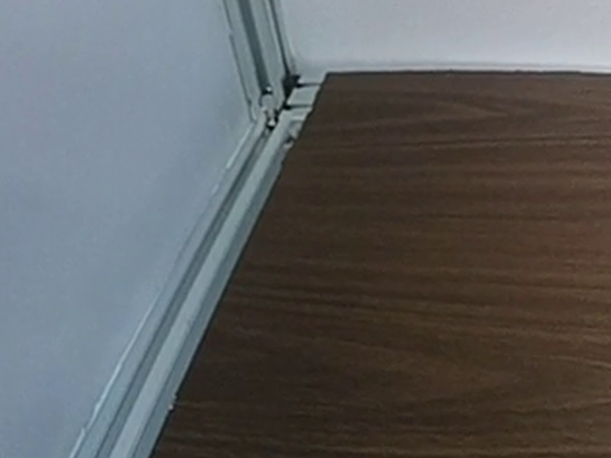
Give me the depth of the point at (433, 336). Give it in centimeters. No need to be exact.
Its depth is about 26 centimeters.
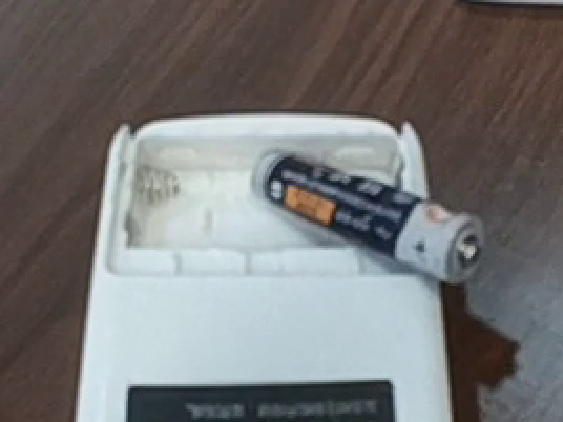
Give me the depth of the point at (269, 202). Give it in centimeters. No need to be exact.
Its depth is about 12 centimeters.
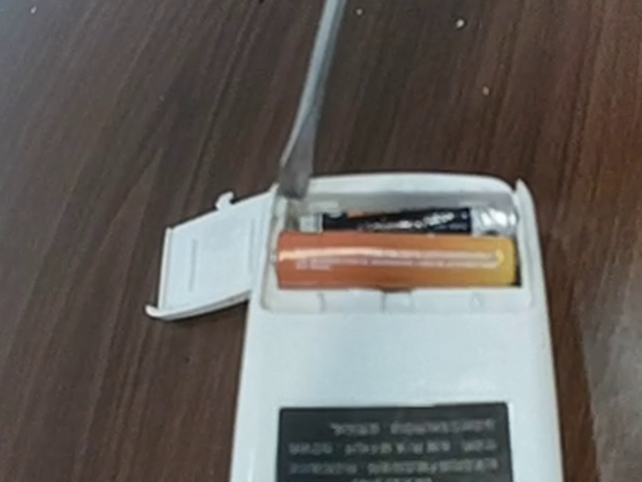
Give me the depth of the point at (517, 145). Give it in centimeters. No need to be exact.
Its depth is about 15 centimeters.
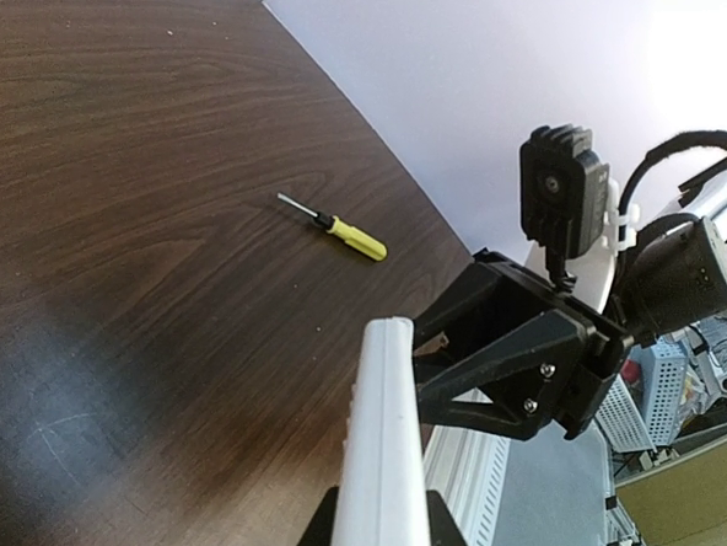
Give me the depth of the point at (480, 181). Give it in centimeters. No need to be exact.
Its depth is about 71 centimeters.
